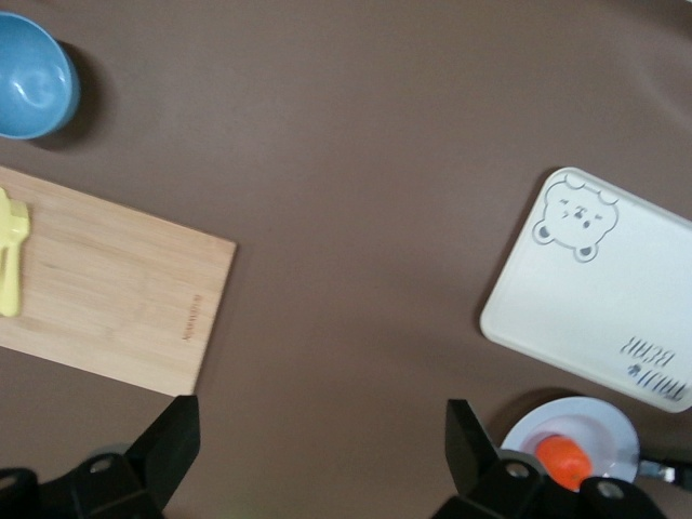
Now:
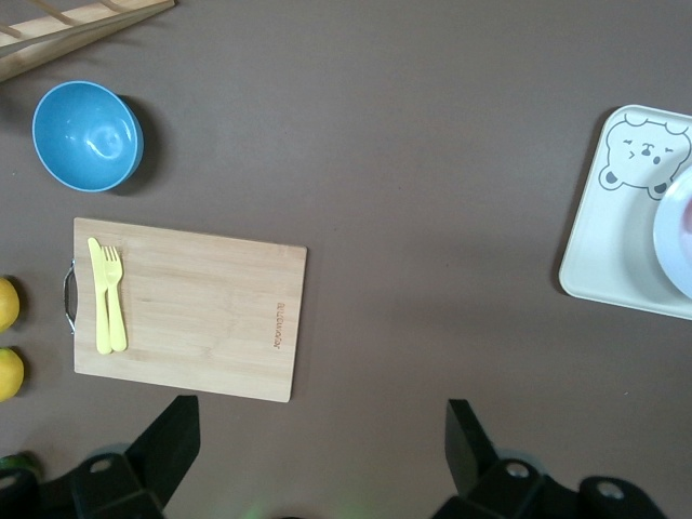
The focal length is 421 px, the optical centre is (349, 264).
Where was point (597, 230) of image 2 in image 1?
[523, 280]
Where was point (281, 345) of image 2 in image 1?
[191, 339]
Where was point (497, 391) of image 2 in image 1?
[403, 421]
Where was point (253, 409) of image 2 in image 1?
[149, 401]
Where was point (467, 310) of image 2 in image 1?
[387, 336]
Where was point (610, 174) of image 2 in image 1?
[543, 229]
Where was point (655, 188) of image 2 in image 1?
[581, 250]
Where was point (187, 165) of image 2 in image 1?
[125, 133]
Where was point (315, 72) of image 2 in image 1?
[277, 68]
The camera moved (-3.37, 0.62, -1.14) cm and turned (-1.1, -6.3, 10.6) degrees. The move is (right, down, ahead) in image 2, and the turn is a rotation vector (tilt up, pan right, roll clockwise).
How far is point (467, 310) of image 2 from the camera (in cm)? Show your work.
Same point in image 1: (387, 336)
Lens distortion: small
With the camera's turn undone = (387, 336) rotated by (1.1, 6.3, -10.6) degrees = (446, 316)
Disparity in x = 446 - 467 = -21 px
Pixels from centre = 446 - 349 = 97 px
Depth = (focal length × move right - pixels from centre × move ahead) / disparity = (421 × (-3.37) - 97 × (-1.14)) / (-21) = (-1418.77 - (-110.58)) / (-21) = -1308.19 / (-21) = 62.3 cm
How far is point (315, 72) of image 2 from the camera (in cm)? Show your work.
Same point in image 1: (277, 68)
Lens distortion: small
With the camera's turn undone = (277, 68) rotated by (1.1, 6.3, -10.6) degrees = (288, 74)
Disparity in x = 288 - 315 = -27 px
Pixels from centre = 288 - 349 = -61 px
Depth = (focal length × move right - pixels from centre × move ahead) / disparity = (421 × (-3.37) - (-61) × (-1.14)) / (-27) = (-1418.77 - 69.54) / (-27) = -1488.31 / (-27) = 55.1 cm
